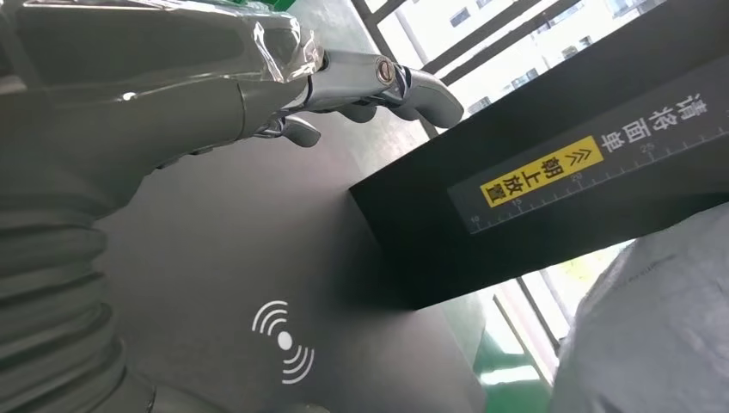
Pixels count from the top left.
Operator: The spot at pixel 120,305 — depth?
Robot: 176 mm
